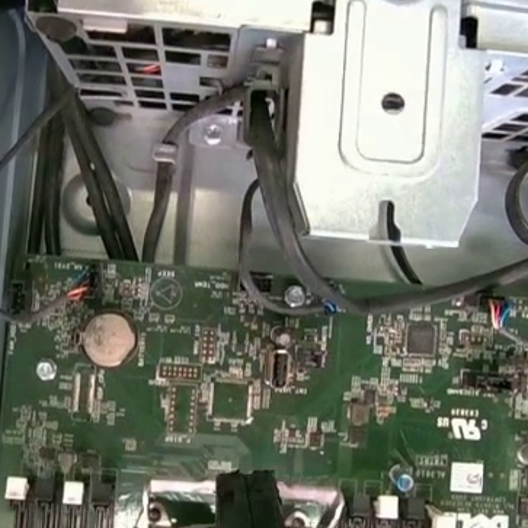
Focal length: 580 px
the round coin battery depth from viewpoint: 219 millimetres.
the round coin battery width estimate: 20 millimetres.
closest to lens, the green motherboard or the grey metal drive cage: The grey metal drive cage.
